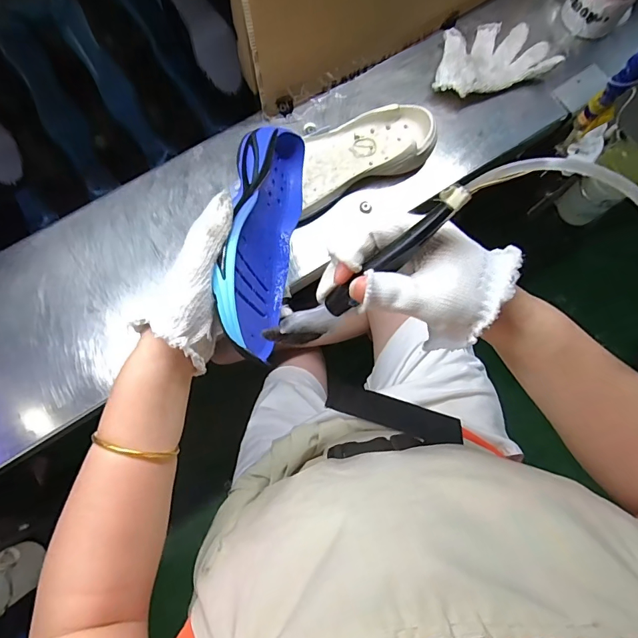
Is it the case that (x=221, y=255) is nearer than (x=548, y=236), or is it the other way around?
(x=221, y=255)

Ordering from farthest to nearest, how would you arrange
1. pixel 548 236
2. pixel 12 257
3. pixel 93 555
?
pixel 548 236 > pixel 12 257 > pixel 93 555

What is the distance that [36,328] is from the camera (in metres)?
0.52

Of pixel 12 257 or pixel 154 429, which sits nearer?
pixel 154 429

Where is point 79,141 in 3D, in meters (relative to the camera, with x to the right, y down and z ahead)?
(-0.359, -0.266, 0.634)

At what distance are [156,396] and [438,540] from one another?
0.680ft

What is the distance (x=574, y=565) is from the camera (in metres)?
0.20

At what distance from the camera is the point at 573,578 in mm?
191

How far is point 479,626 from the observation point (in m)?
0.17

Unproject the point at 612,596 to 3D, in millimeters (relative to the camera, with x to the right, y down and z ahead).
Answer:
(126, 119, 182)

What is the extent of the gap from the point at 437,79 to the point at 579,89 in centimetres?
21.2

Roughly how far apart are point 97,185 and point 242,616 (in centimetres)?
59.9

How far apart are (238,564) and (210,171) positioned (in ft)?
1.60

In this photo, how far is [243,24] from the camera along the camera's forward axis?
0.45 meters

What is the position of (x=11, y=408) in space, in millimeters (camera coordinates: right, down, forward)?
(-374, 108, 514)

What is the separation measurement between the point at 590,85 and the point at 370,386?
1.766 ft

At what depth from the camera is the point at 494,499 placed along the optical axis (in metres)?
0.24

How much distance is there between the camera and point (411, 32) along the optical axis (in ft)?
1.99

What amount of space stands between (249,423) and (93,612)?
34.8 cm

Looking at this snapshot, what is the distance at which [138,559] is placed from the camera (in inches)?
11.83

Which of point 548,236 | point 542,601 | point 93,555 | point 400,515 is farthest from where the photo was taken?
point 548,236

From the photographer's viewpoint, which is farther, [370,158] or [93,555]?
[370,158]

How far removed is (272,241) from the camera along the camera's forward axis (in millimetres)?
395
